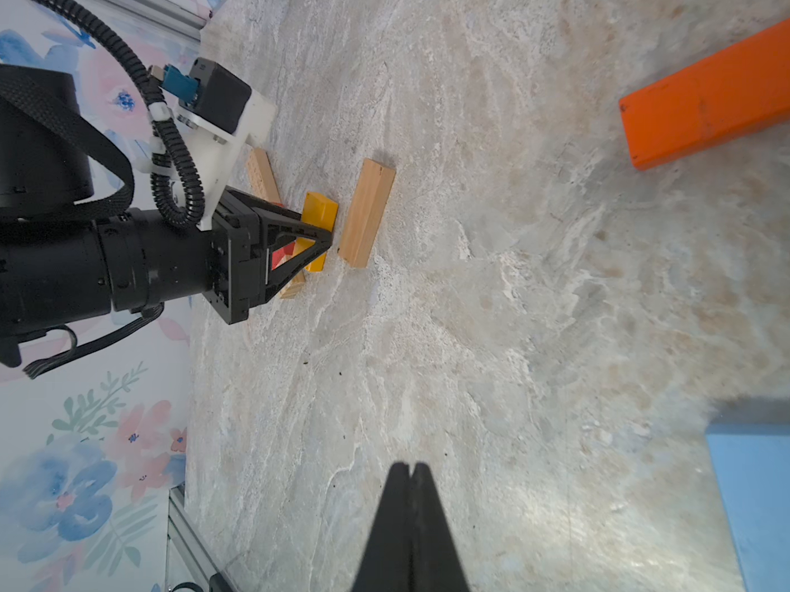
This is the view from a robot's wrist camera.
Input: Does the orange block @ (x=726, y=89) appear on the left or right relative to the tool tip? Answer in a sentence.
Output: Relative to my fingers, the orange block @ (x=726, y=89) is on my right.
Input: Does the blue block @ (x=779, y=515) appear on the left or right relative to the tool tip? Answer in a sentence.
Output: Relative to my fingers, the blue block @ (x=779, y=515) is on my right.
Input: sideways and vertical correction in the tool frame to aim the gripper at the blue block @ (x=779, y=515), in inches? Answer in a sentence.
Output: To center the blue block @ (x=779, y=515) on the tool axis, the gripper moves 5.0 inches right and 1.6 inches down.
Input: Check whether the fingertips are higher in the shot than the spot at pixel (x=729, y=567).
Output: Yes.
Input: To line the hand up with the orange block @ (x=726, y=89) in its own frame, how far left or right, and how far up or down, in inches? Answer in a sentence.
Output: The alignment correction needed for the orange block @ (x=726, y=89) in the gripper's own frame is 4.6 inches right and 3.2 inches up.
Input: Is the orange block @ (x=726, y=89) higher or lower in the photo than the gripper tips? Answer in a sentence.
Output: In the photo, the orange block @ (x=726, y=89) appears higher than the gripper tips.
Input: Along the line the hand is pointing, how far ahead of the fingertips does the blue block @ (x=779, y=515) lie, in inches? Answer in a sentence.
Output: Depth-wise, along the approach, the blue block @ (x=779, y=515) lies in front of the fingers by 0.8 inches.
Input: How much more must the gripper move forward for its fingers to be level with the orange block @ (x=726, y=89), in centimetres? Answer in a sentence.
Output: Depth-wise, along the approach, the orange block @ (x=726, y=89) lies in front of the fingers by 9.5 centimetres.
